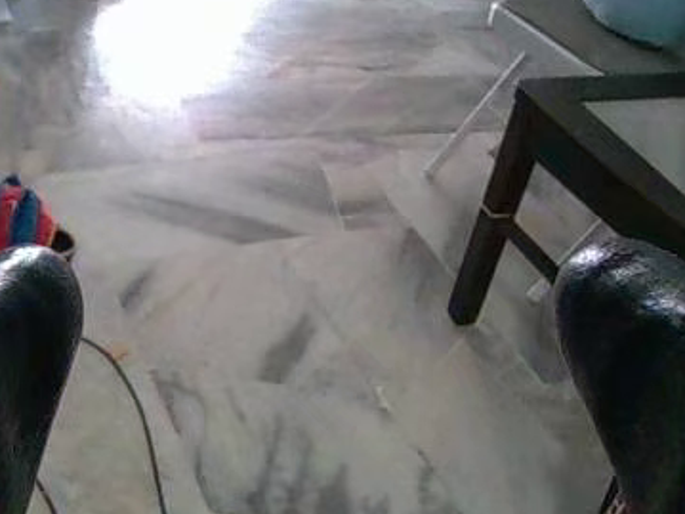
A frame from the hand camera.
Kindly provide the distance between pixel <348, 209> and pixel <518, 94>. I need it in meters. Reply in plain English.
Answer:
The Euclidean distance from pixel <348, 209> to pixel <518, 94> measures 0.475 m.
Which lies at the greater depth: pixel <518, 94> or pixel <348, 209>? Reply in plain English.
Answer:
Comparing pixel <518, 94> with pixel <348, 209>, the object at greater depth is pixel <348, 209>.
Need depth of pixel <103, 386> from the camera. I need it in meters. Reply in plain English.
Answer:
From the lens, pixel <103, 386> is about 1.059 m away.
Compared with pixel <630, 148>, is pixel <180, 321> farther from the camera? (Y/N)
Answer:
Y
